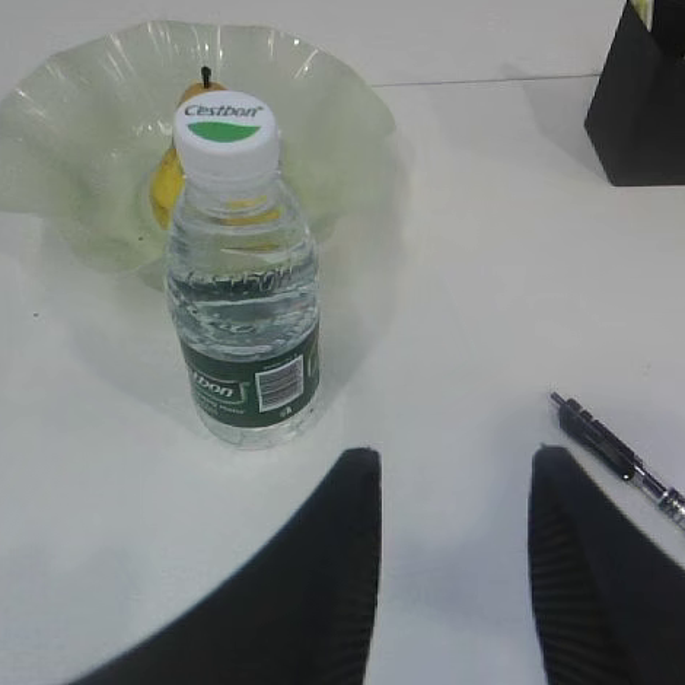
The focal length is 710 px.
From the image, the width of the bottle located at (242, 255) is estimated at 53 millimetres.
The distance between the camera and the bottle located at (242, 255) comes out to 253 millimetres.
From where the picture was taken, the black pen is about 373 millimetres away.
